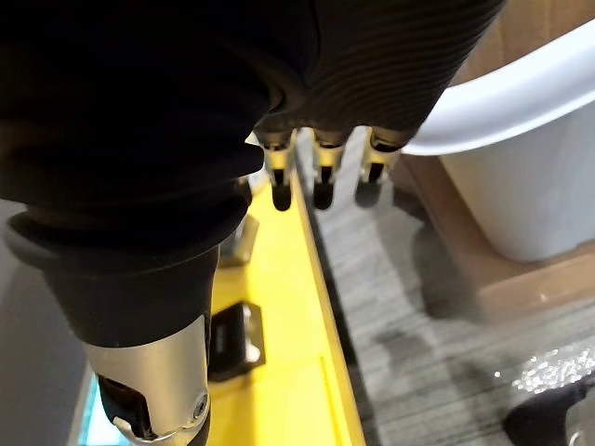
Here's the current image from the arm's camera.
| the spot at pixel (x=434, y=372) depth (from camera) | 0.514 metres |
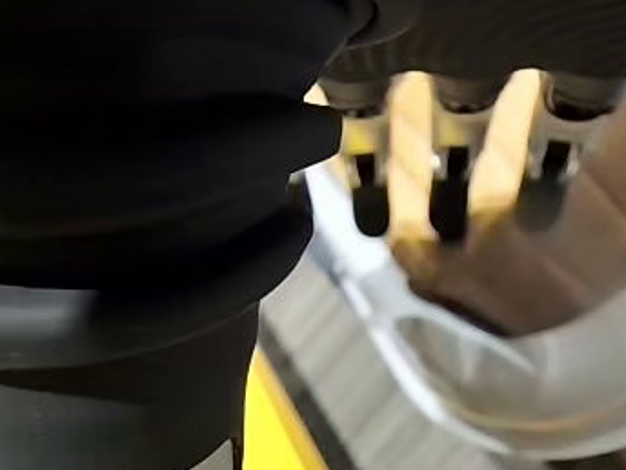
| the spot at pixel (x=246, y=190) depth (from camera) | 0.068 metres |
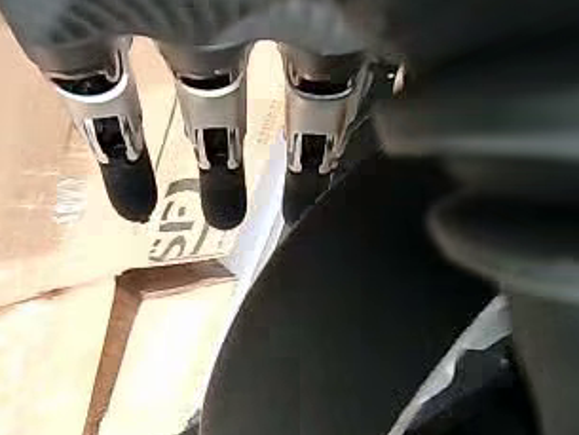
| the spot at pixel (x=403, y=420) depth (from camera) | 0.080 metres |
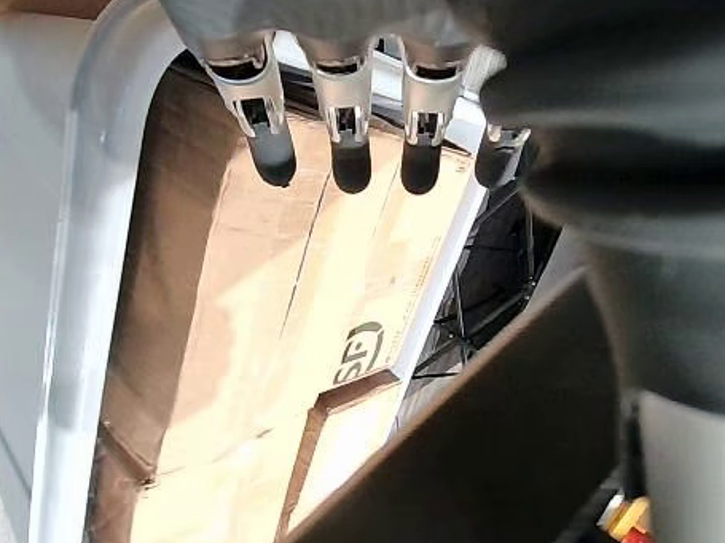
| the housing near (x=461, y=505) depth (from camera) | 0.094 metres |
